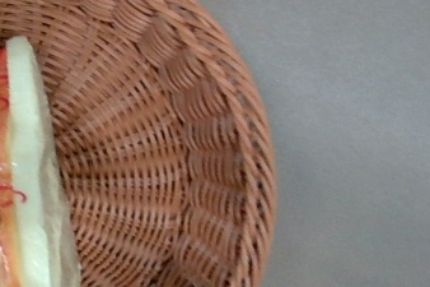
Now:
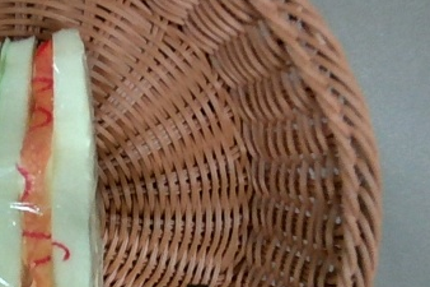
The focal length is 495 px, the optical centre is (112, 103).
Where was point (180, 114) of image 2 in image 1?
[118, 92]
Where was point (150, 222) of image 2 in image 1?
[105, 181]
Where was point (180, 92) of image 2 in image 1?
[116, 75]
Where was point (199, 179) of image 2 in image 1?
[140, 143]
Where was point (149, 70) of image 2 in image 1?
[89, 61]
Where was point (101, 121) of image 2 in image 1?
[55, 105]
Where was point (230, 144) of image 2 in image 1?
[163, 113]
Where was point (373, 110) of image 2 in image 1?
[279, 73]
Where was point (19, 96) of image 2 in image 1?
out of view
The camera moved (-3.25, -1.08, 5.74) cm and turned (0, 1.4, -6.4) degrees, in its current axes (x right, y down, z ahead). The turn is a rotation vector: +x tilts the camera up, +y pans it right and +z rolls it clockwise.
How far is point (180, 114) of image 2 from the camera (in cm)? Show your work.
Same point in image 1: (118, 92)
Lens distortion: small
Without the rotation = (118, 92) rotated by (0, -1.4, 6.4) degrees = (107, 92)
Parallax in x = 107 - 180 = -73 px
Pixels from centre = 107 - 112 = -5 px
Depth = (focal length * move right - pixels from centre * move ahead) / parallax = (495 * (-3.25) - (-5) * 5.74) / (-73) = (-1608.75 - (-28.7)) / (-73) = -1580.05 / (-73) = 21.6 cm
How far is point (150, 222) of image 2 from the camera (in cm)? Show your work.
Same point in image 1: (105, 181)
Lens distortion: small
Without the rotation = (105, 181) rotated by (0, -1.4, 6.4) degrees = (84, 179)
Parallax in x = 84 - 150 = -66 px
Pixels from centre = 84 - 112 = -28 px
Depth = (focal length * move right - pixels from centre * move ahead) / parallax = (495 * (-3.25) - (-28) * 5.74) / (-66) = (-1608.75 - (-160.72)) / (-66) = -1448.03 / (-66) = 21.9 cm
